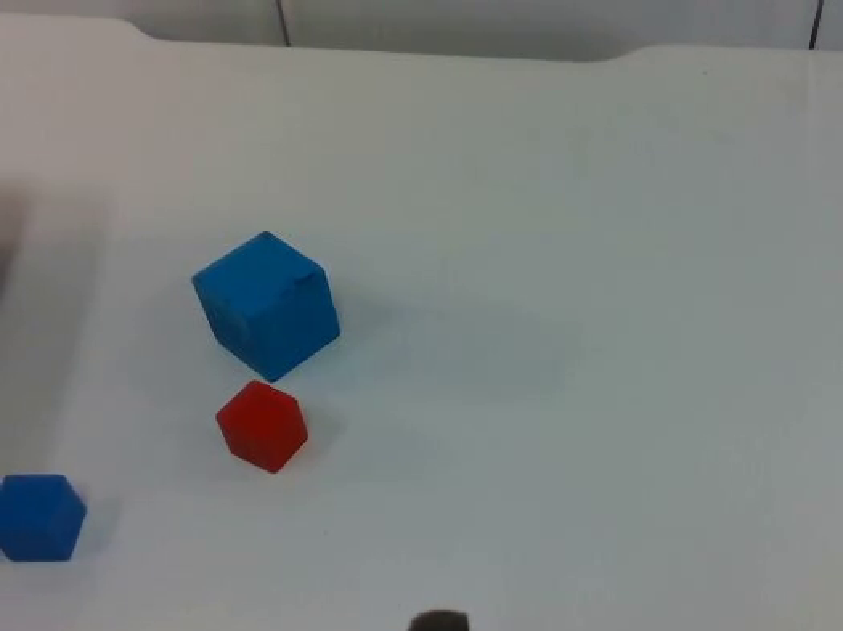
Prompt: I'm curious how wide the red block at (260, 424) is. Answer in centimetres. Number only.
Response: 4.1

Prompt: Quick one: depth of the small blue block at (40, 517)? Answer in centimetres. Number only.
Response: 43.8

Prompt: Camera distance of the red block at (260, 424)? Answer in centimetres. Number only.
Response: 46.7

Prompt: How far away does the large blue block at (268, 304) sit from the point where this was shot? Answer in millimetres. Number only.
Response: 489

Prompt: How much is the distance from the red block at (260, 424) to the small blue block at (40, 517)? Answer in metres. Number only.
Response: 0.102

